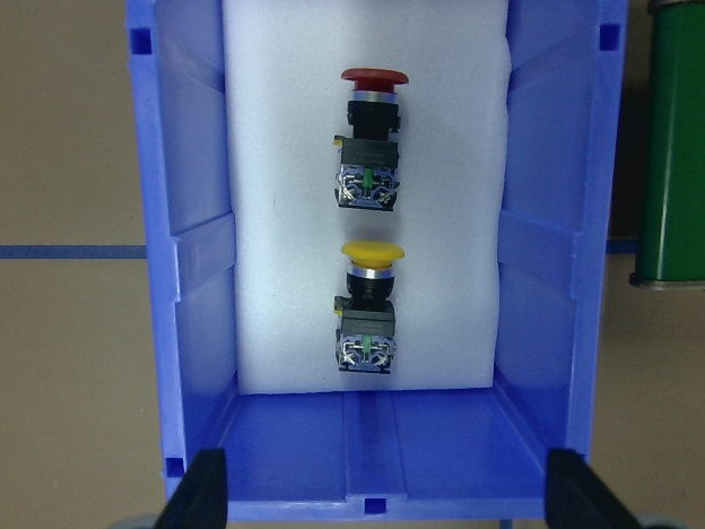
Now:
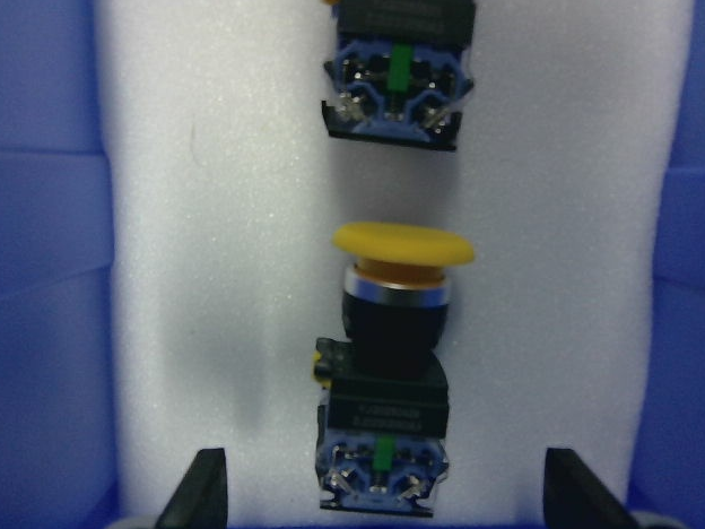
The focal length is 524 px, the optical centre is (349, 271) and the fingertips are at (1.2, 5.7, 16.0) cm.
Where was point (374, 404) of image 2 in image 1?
[361, 322]
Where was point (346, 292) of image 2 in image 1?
[348, 273]
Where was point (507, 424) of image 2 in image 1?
[430, 336]
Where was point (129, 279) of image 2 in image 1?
[243, 270]
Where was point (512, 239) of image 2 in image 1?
[427, 245]
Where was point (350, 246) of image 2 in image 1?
[349, 253]
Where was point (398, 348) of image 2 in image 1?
[371, 297]
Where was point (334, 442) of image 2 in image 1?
[344, 340]
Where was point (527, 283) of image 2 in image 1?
[435, 266]
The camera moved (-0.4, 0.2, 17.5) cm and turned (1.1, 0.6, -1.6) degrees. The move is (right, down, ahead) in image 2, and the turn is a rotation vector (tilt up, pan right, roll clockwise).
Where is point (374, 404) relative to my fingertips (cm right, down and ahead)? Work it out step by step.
Same point in image 1: (361, 322)
Lens distortion: small
Without the rotation = (361, 322) rotated by (-1.1, -0.6, 1.6) degrees = (354, 332)
Disparity in y = 332 - 404 = -72 px
Pixels from centre = 332 - 271 = 61 px
Depth = (focal length · move down - pixels from centre · move ahead) / disparity = (524 · 0.2 - 61 · 17.5) / (-72) = (104.8 - 1067.5) / (-72) = -962.7 / (-72) = 13.4 cm
Right of the camera = (x - centre x) · depth / focal length = (374 - 349) · 13.4 / 524 = 0.6 cm
Down from the camera = (y - centre y) · depth / focal length = (404 - 271) · 13.4 / 524 = 3.4 cm
Offset = (right, down, depth) - fingertips = (0.6, 3.4, 13.4) - (1.2, 5.7, 16.0) = (-0.6, -2.3, -2.6) cm
If I closed now, would that point be between the fingertips? no
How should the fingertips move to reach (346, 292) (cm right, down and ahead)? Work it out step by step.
Same point in image 1: (348, 273)
Lens distortion: small
Without the rotation = (348, 273) rotated by (-1.1, -0.6, 1.6) degrees = (342, 283)
Disparity in y = 283 - 292 = -9 px, too small to triangulate
Estimated depth ≈ 14.4 cm
Right of the camera = (x - centre x) · depth / focal length = (346 - 349) · 14.4 / 524 = -0.1 cm
Down from the camera = (y - centre y) · depth / focal length = (292 - 271) · 14.4 / 524 = 0.6 cm
Offset = (right, down, depth) - fingertips = (-0.1, 0.6, 14.4) - (1.2, 5.7, 16.0) = (-1.3, -5.1, -1.6) cm
If I closed now, would that point be between the fingertips? no
